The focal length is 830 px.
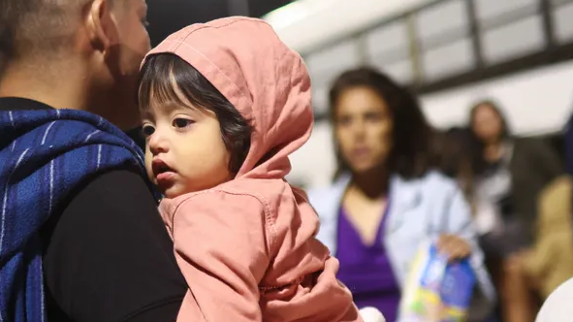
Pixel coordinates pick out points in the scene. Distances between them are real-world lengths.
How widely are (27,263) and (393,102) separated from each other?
1.98 metres

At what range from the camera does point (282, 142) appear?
121 cm

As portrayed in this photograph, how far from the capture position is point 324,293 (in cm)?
115

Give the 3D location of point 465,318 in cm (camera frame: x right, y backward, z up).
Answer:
(55, -260, -49)

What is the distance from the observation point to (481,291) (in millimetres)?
2800

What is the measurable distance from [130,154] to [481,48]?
275 centimetres

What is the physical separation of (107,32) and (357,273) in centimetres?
153

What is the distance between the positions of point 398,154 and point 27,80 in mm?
1803

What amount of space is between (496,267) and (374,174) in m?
1.42

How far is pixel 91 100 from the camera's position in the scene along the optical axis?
127 cm

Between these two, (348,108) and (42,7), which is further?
(348,108)

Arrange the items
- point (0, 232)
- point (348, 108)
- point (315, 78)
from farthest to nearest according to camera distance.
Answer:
point (315, 78), point (348, 108), point (0, 232)

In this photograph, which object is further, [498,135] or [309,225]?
[498,135]

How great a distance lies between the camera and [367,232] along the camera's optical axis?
105 inches

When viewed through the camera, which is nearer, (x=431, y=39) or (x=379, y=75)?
(x=379, y=75)

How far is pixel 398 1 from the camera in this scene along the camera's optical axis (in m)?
3.87

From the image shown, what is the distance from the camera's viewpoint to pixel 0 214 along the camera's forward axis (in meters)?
1.07

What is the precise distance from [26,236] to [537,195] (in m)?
3.05

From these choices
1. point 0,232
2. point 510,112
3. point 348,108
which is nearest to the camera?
point 0,232

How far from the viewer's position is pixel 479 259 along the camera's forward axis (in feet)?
8.98

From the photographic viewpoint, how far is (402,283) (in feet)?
8.52

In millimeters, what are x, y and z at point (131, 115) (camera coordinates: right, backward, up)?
(-256, -1350, 74)

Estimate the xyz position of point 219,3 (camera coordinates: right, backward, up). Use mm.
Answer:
(-195, -2404, 457)
